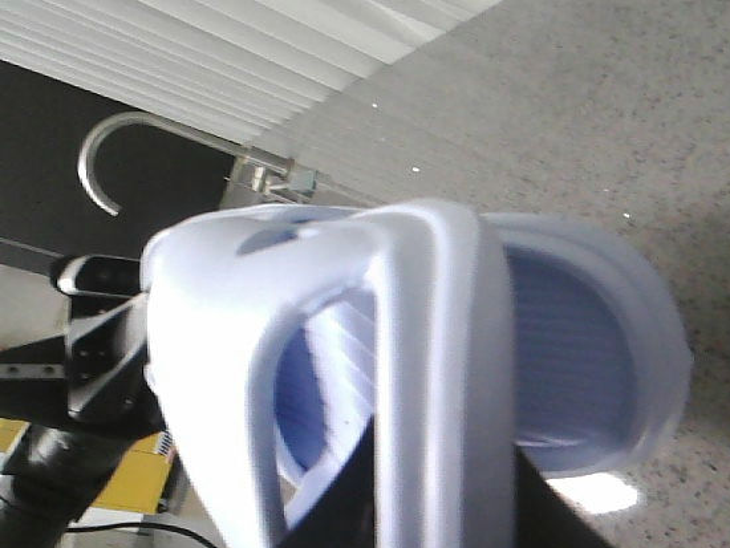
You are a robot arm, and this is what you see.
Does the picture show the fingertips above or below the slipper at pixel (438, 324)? Below.
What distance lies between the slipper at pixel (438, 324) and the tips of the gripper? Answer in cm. 4.2 centimeters.
